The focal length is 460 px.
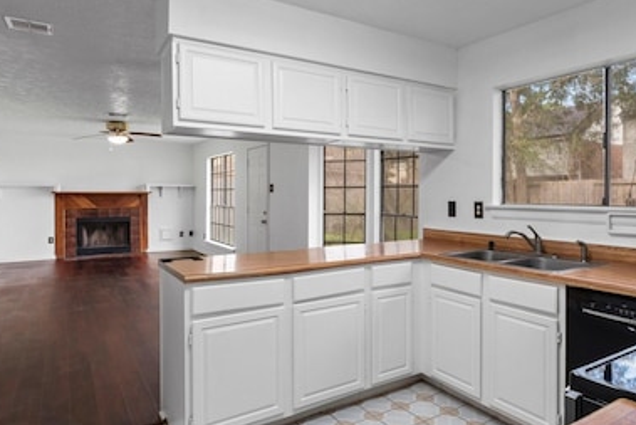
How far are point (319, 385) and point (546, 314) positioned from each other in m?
1.23

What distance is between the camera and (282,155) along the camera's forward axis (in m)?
5.73

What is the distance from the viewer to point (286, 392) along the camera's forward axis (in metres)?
2.46

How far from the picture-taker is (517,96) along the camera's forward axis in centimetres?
307

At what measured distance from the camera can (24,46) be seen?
3536 millimetres

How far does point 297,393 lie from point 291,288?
56 cm

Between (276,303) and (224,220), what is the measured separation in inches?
236

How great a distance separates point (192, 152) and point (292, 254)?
759cm

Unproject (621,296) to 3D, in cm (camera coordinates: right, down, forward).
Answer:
(127, 35, 185)

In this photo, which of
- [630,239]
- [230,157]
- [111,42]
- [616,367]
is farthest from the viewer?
[230,157]

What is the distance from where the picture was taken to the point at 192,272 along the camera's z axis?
88.6 inches

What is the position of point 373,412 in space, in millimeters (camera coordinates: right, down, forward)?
(323, 1117, 2634)

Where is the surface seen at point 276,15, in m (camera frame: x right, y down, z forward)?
(-0.23, -1.12, 2.60)

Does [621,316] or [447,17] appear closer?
[621,316]

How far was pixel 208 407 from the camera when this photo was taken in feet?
7.42

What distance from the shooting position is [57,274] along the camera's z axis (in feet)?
23.6

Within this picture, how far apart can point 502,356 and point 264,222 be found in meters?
4.28

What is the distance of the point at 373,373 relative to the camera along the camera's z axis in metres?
2.74

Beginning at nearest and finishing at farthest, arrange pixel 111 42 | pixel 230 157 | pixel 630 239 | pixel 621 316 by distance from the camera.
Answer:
pixel 621 316 → pixel 630 239 → pixel 111 42 → pixel 230 157

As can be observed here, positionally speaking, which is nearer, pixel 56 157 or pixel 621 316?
pixel 621 316

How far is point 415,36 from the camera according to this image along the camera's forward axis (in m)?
3.13

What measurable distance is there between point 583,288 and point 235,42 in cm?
210

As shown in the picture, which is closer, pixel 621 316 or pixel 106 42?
pixel 621 316
